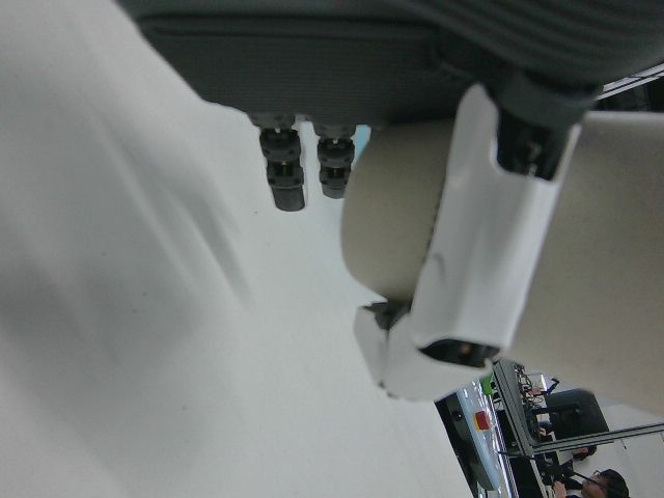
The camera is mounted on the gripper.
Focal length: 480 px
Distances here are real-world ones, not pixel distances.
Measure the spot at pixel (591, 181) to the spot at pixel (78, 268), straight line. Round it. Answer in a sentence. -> Going straight from the spot at pixel (591, 181) to the spot at pixel (78, 268) covers 18cm.
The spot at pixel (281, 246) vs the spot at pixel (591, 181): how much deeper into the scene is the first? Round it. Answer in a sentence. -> Measured from the camera, the spot at pixel (281, 246) sits behind the spot at pixel (591, 181) by 27cm.
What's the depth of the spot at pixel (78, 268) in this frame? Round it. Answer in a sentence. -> The image puts the spot at pixel (78, 268) at a depth of 19cm.
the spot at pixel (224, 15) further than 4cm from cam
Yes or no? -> Yes
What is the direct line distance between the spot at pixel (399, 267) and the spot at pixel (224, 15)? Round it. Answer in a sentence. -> Between the spot at pixel (399, 267) and the spot at pixel (224, 15), the distance is 6cm.
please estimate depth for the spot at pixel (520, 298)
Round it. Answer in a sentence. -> From where the picture was taken, the spot at pixel (520, 298) is about 8cm away.
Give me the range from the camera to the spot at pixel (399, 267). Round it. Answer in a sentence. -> The z-distance from the camera to the spot at pixel (399, 267) is 10cm.
